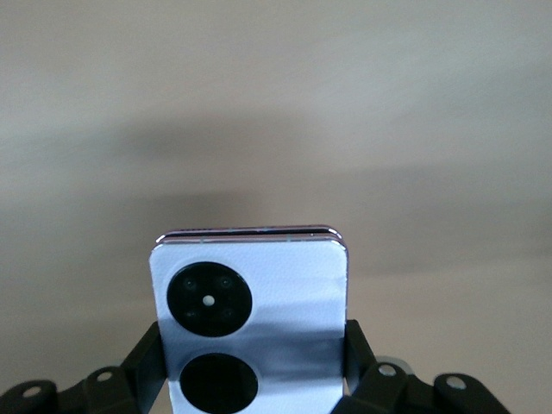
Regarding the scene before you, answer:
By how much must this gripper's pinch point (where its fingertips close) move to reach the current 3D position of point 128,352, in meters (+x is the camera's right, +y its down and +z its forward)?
(-0.126, 0.073, 0.140)

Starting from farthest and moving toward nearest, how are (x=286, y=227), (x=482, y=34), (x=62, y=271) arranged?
1. (x=62, y=271)
2. (x=482, y=34)
3. (x=286, y=227)

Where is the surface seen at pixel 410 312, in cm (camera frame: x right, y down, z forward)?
(11.6, 9.2, 29.3)

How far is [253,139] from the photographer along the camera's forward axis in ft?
0.836

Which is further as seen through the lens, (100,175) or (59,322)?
(59,322)

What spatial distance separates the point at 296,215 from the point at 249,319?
0.147m

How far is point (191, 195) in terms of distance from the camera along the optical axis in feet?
0.874

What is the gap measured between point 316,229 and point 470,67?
198 mm

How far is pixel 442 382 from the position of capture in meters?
0.101

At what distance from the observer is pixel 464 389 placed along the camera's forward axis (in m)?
0.096

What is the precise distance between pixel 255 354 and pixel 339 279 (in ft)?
0.153

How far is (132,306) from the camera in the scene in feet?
0.960

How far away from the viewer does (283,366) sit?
137 millimetres

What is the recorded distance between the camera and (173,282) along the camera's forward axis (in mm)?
125

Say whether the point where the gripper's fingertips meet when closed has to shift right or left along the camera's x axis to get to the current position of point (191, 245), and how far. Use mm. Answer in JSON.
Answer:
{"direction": "left", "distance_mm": 21}

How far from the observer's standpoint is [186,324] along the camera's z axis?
0.130 meters

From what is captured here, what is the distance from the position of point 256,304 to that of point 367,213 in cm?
16.5

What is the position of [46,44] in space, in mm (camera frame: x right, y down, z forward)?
(-167, -118, 239)

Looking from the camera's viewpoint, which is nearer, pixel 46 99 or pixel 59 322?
pixel 46 99

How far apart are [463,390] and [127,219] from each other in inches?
10.00

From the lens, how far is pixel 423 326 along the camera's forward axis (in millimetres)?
296

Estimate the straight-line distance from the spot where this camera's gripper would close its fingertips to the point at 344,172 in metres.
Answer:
0.145

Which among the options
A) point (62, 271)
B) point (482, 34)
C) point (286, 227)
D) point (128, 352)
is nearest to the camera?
point (286, 227)

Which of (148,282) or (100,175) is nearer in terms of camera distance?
(100,175)

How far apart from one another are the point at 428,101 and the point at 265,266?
197 millimetres

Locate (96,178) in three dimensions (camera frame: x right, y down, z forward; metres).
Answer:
(-0.145, -0.023, 0.264)

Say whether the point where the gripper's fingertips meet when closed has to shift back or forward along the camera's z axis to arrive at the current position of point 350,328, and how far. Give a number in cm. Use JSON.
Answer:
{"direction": "back", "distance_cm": 2.4}
